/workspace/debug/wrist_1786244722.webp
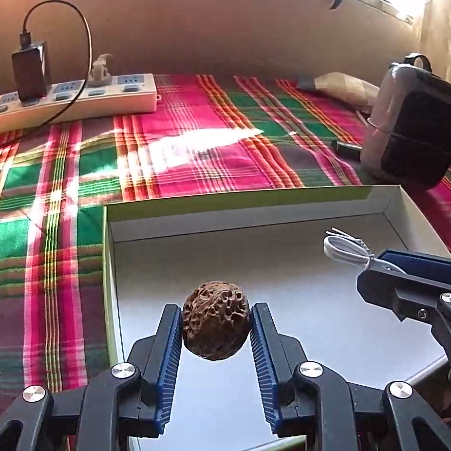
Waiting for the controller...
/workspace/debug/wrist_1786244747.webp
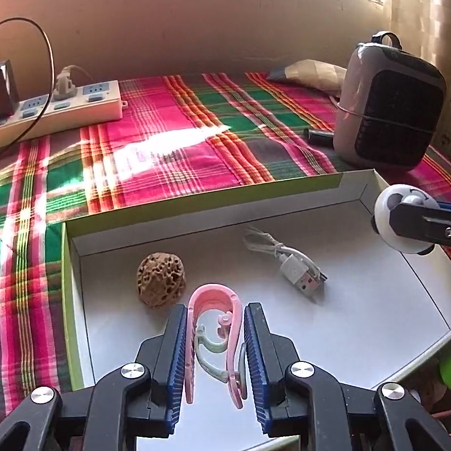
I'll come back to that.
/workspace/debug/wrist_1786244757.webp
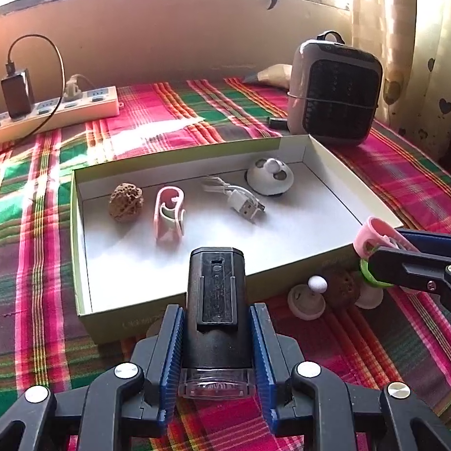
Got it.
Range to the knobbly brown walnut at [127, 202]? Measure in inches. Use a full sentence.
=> The depth of the knobbly brown walnut at [127, 202] is 8.8in.
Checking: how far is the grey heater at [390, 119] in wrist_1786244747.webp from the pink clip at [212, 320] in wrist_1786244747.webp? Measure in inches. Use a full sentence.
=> Measured point to point, the grey heater at [390, 119] in wrist_1786244747.webp and the pink clip at [212, 320] in wrist_1786244747.webp are 10.1in apart.
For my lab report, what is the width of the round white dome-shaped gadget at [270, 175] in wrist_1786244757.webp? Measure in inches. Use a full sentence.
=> The round white dome-shaped gadget at [270, 175] in wrist_1786244757.webp has a width of 1.8in.
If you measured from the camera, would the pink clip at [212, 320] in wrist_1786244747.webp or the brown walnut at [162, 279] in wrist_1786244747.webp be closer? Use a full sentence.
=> Between the pink clip at [212, 320] in wrist_1786244747.webp and the brown walnut at [162, 279] in wrist_1786244747.webp, the one that comes first in depth is the pink clip.
